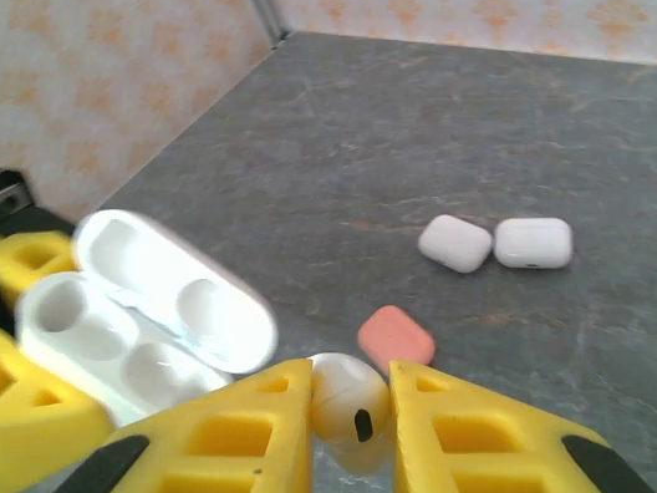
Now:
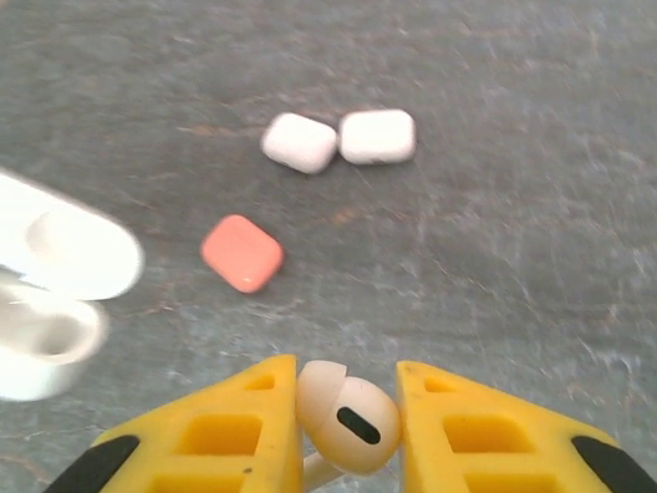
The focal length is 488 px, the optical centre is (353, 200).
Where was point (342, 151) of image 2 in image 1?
[496, 254]
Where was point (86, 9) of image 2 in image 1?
[268, 119]
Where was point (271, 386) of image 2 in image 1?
on the gripper
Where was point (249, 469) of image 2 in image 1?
on the gripper
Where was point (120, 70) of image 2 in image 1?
[292, 169]
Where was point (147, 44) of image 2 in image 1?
[317, 148]
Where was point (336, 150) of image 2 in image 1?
[490, 252]
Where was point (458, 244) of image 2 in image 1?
[623, 360]
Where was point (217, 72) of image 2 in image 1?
[377, 175]
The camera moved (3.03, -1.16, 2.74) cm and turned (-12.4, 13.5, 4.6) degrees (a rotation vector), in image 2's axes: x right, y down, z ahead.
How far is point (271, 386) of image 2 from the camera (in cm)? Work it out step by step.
In image 1: it moves with the camera, so can't triangulate
Depth ≈ 8.0 cm
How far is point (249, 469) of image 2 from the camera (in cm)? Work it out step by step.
In image 1: it moves with the camera, so can't triangulate
Depth ≈ 5.7 cm
